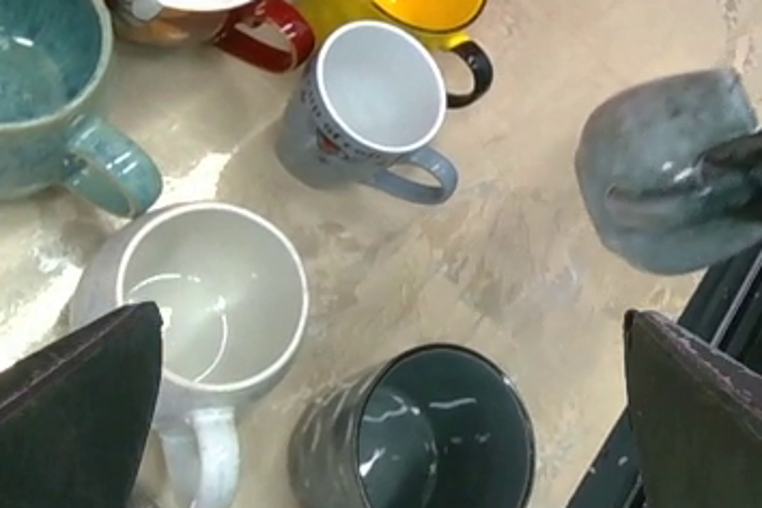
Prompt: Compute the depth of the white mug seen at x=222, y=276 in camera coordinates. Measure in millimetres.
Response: 392 millimetres.

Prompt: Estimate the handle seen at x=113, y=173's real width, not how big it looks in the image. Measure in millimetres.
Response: 40 millimetres.

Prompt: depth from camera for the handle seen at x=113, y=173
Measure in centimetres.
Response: 34.5 centimetres.

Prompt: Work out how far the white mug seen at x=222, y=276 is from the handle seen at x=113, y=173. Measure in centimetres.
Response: 7.5 centimetres.

